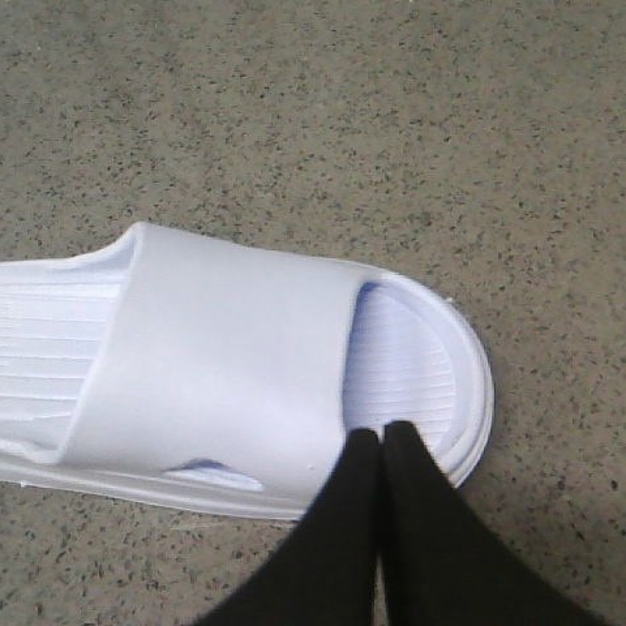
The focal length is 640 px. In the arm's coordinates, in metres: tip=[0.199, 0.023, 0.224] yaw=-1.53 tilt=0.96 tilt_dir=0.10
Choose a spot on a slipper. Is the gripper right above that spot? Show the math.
Slipper: at (167, 368)
Spot straight below the gripper: (418, 585)
Offset right in the picture: about -0.069 m
Offset up in the picture: about 0.053 m
Picture right, in the arm's axes = (cos(yaw), sin(yaw)) = (cos(-1.53), sin(-1.53)) = (0.041, -0.999)
Picture up, in the arm's axes = (-sin(yaw), cos(yaw)) = (0.999, 0.041)
Move = offset right * picture right + offset up * picture up = -0.069 * (0.041, -0.999) + 0.053 * (0.999, 0.041) = (0.050, 0.071) m
New position = tip + move = (0.199, 0.023) + (0.050, 0.071) = (0.249, 0.094) m
Length of the move = sqrt(0.050^2 + 0.071^2) = 0.087 m
Lined up (within 0.02 m)? 0.087 >= 0.02, so no
